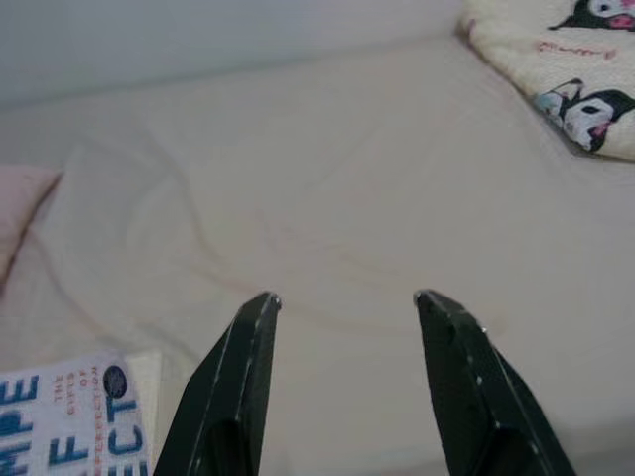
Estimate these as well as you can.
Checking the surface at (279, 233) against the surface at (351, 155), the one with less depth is the surface at (279, 233).
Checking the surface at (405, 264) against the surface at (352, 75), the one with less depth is the surface at (405, 264).
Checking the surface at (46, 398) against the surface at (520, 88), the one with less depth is the surface at (46, 398).
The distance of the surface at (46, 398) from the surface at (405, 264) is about 429 mm.
